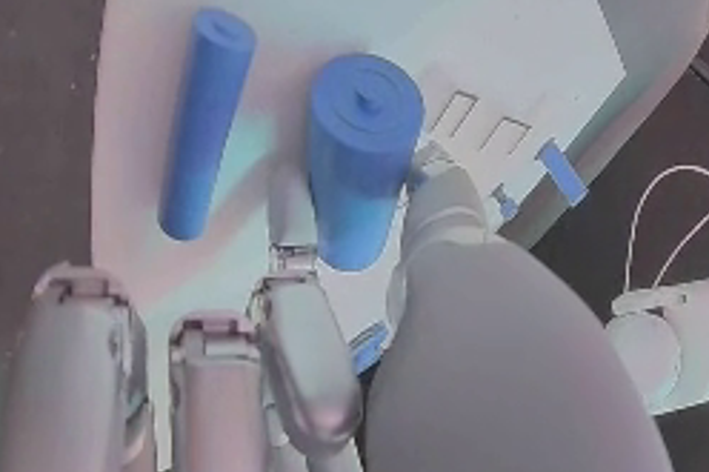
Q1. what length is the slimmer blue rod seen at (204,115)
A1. Approx. 4.9 centimetres

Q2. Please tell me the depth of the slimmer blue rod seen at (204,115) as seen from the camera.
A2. Approx. 7.6 centimetres

